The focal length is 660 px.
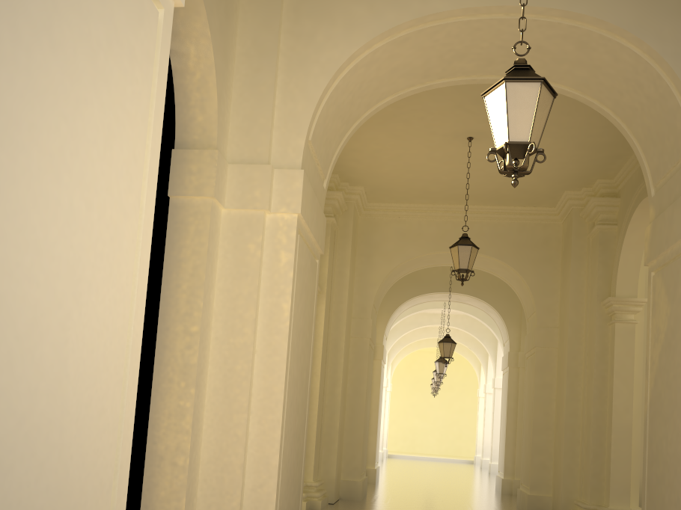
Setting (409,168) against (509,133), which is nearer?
(509,133)

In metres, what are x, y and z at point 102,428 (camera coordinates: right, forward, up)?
(-0.96, 2.57, -0.70)

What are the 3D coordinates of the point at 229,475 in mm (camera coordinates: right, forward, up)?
(-1002, 5659, -1965)

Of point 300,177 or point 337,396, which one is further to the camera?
point 337,396

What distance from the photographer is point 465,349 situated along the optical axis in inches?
1377

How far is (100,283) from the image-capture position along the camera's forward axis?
102 inches

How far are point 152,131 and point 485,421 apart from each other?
1156 inches

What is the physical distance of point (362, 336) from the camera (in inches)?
569

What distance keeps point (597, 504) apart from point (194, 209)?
939 centimetres

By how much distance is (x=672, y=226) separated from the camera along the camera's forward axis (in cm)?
648

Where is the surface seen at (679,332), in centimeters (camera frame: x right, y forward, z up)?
(316, 608, -72)

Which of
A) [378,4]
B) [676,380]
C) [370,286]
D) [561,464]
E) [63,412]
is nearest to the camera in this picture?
[63,412]

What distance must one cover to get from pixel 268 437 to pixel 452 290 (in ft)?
45.3

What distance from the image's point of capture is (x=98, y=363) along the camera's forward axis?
2.55m

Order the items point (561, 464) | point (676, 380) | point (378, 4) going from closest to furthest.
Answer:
point (676, 380)
point (378, 4)
point (561, 464)

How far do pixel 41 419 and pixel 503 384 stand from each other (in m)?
18.4

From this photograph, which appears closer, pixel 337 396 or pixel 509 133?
pixel 509 133

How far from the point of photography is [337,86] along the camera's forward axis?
685cm

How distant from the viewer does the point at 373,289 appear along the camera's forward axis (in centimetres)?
1473

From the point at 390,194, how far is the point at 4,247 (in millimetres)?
12653

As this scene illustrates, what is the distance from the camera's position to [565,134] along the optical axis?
1118 cm

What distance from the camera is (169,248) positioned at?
5959 mm

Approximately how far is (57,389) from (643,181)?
10676mm
